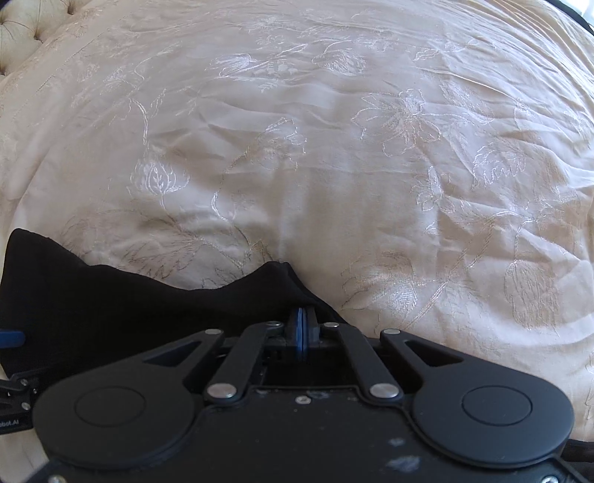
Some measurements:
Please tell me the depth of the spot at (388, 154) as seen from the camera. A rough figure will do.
Roughly 175 millimeters from the viewpoint.
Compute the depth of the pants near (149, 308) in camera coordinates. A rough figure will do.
Looks like 123 millimeters.
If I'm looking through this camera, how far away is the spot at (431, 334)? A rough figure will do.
138 millimeters, roughly.
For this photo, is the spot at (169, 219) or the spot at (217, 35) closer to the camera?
Looks like the spot at (169, 219).
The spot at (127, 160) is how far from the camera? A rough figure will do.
Approximately 193 millimeters.
